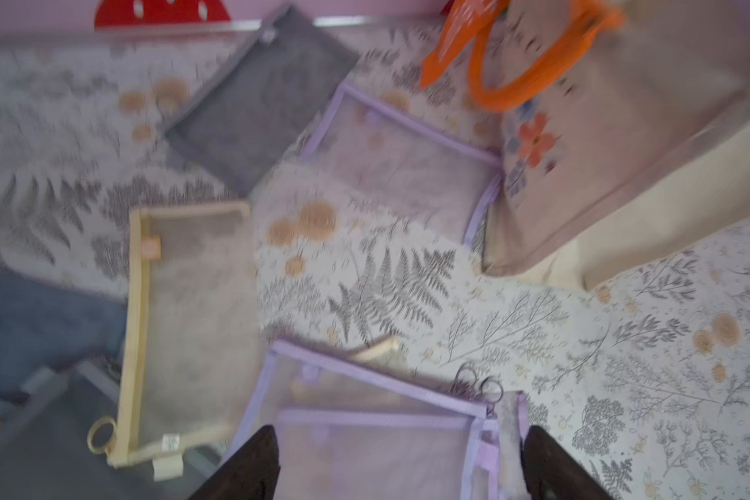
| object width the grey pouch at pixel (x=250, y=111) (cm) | 12.1 |
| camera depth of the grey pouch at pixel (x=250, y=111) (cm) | 36.6 |
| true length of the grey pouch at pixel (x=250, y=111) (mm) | 228 |
